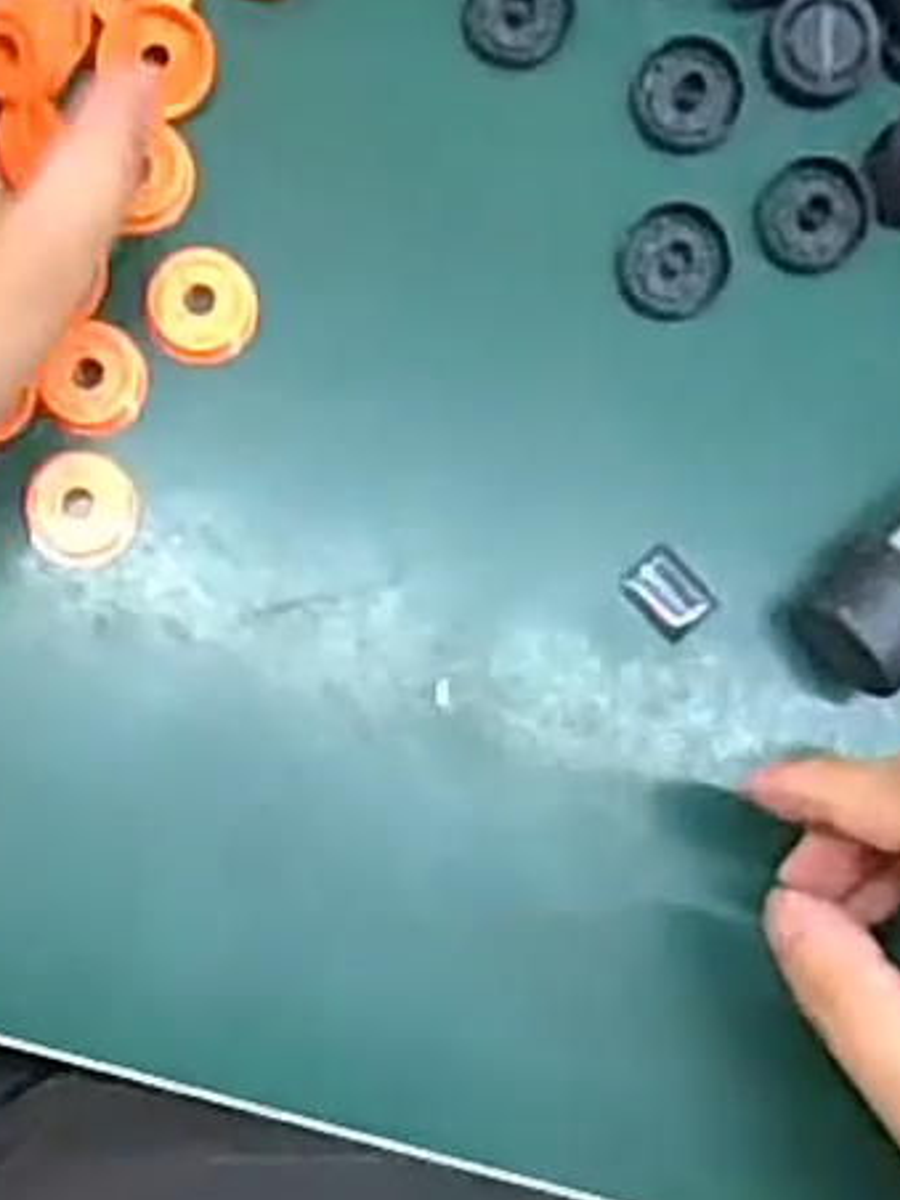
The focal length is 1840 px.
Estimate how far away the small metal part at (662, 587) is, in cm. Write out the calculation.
Edge pixels: (637, 560), (698, 627)
Actual size ≈ 2.1 cm
Size in pixels = sqrt((698 - 637)^2 + (627 - 560)^2) = 91 px
Depth = focal length * actual size / size in pixels = 1840 * 2.1 / 91 = 42.5 cm
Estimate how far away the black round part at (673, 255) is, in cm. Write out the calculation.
Edge pixels: (674, 202), (674, 323)
Actual size ≈ 2.8 cm
Size in pixels = 323 - 202 = 121 px
Depth = focal length * actual size / size in pixels = 1840 * 2.8 / 121 = 42.6 cm
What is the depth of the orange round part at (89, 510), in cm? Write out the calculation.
Edge pixels: (82, 450), (82, 571)
Actual size ≈ 2.8 cm
Size in pixels = 571 - 450 = 121 px
Depth = focal length * actual size / size in pixels = 1840 * 2.8 / 121 = 42.6 cm
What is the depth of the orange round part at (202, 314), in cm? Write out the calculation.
Edge pixels: (200, 246), (200, 367)
Actual size ≈ 2.8 cm
Size in pixels = 367 - 246 = 121 px
Depth = focal length * actual size / size in pixels = 1840 * 2.8 / 121 = 42.6 cm
